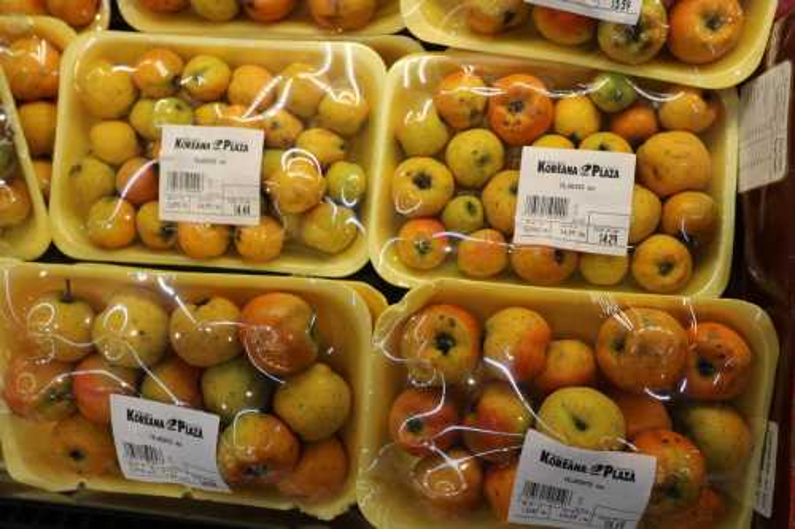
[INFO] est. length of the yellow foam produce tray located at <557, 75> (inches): 7.8
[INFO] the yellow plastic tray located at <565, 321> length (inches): 8.4
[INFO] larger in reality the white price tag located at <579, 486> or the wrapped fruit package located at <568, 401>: wrapped fruit package
